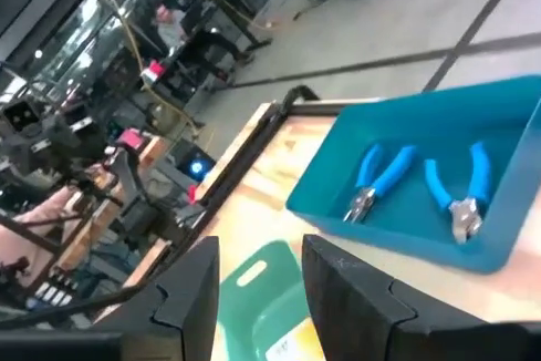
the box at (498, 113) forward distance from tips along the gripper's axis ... 0.28 metres
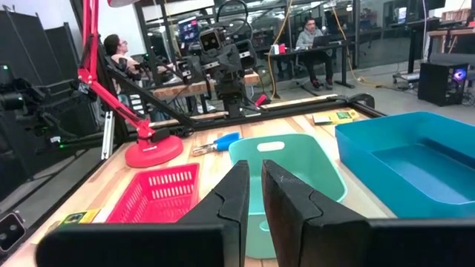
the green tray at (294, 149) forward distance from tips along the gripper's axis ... 0.29 metres
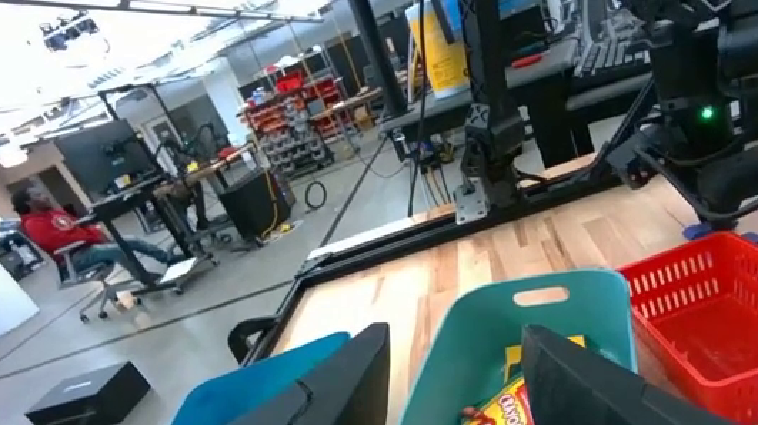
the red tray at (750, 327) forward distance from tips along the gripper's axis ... 0.22 metres
